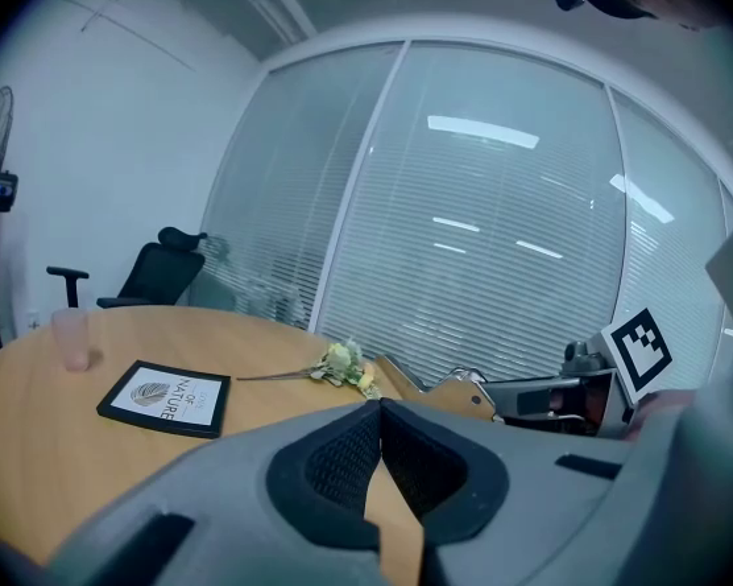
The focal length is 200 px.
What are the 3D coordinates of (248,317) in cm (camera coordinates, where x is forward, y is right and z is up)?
(72.5, -47.0, -9.5)

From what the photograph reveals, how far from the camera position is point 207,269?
1087 millimetres

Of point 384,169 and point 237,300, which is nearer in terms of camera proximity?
point 384,169

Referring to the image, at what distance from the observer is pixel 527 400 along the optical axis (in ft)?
0.42

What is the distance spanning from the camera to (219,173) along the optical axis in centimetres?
108.6

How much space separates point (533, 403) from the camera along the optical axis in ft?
0.40

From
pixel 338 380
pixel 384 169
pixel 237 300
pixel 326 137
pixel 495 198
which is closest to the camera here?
pixel 338 380

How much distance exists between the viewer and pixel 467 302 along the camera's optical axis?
62.3 cm

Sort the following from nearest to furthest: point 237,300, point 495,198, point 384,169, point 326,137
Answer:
point 495,198 → point 384,169 → point 326,137 → point 237,300

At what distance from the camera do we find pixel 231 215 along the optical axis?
1.01m

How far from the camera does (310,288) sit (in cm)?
82.1

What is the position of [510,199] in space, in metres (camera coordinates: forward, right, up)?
(0.575, 0.504, 0.332)

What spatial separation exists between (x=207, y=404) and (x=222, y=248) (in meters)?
1.08

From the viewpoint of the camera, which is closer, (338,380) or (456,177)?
(338,380)

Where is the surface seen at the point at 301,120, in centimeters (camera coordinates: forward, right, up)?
(87.2, -35.7, 94.2)

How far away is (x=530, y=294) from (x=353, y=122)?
1.03 m

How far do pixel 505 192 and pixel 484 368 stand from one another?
24.65 inches

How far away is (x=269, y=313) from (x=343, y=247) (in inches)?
18.99

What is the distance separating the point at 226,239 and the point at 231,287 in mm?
291

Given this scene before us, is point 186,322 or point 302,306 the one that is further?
point 302,306

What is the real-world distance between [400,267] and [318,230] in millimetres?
385

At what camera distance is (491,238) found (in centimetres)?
60.0

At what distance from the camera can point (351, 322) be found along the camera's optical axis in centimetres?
75.8
